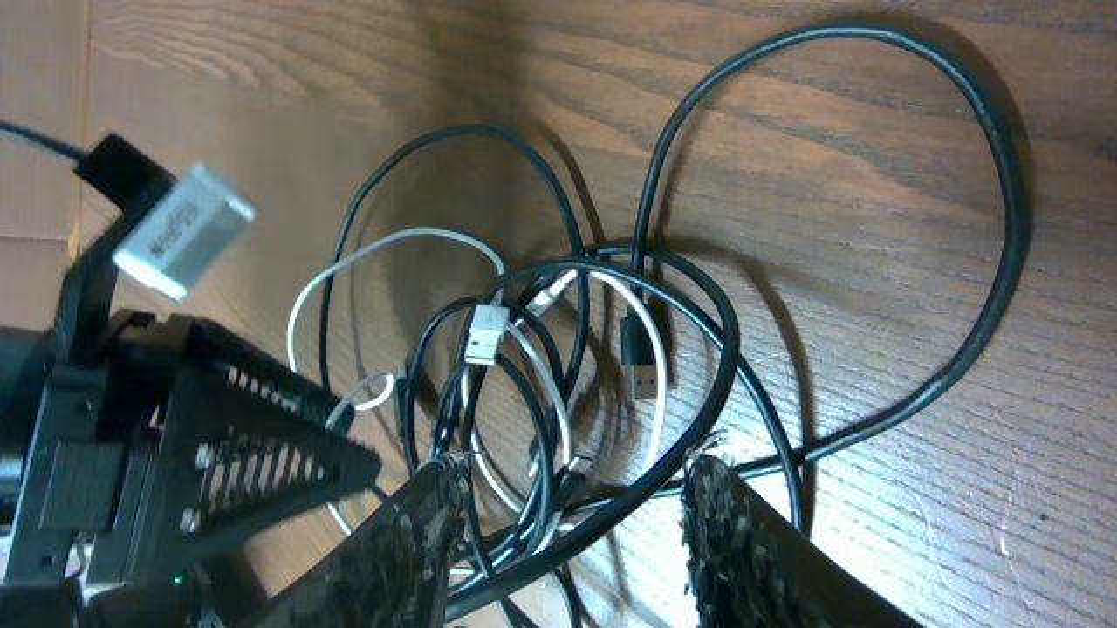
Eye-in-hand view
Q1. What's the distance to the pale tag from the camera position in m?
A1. 0.180 m

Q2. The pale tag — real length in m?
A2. 0.042 m

